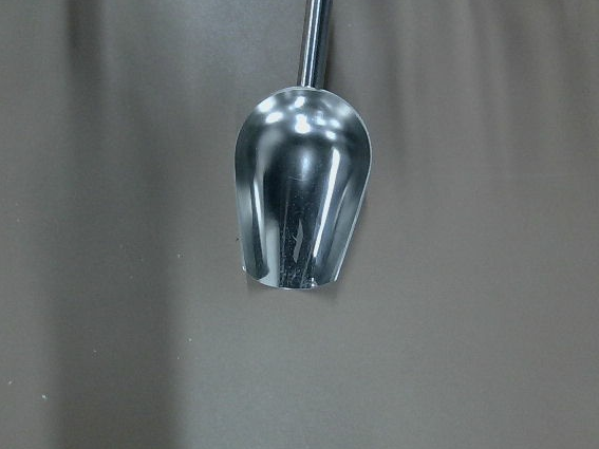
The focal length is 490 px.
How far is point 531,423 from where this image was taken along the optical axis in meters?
0.384

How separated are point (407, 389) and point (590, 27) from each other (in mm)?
331

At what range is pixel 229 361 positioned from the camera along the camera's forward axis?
1.217 ft

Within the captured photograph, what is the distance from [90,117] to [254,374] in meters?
0.231

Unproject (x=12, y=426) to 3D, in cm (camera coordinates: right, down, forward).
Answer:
(-21.0, 14.8, 35.9)

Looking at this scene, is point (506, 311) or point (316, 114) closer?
point (316, 114)

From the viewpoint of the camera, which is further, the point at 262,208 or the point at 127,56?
the point at 127,56

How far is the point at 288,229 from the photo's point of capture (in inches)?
13.89

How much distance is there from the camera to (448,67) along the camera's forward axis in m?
0.390

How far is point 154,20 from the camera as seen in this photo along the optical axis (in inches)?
14.83

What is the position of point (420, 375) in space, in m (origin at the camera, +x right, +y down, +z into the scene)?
(0.095, 0.118, 0.380)

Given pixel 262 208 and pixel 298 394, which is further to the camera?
pixel 298 394

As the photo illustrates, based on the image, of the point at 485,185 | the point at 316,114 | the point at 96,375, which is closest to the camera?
the point at 316,114

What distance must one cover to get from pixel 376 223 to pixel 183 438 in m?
0.219

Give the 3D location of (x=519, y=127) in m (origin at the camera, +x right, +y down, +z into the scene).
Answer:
(0.177, -0.079, 0.392)

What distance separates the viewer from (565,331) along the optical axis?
0.389 metres

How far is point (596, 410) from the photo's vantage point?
0.388m

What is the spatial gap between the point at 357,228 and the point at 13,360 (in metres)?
0.274

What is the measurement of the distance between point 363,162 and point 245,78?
0.117 meters

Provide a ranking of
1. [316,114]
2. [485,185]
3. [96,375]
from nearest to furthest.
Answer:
[316,114] → [96,375] → [485,185]

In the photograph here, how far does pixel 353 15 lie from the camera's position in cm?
38.7

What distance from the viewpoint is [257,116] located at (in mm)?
337

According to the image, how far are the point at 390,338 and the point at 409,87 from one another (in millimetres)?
199
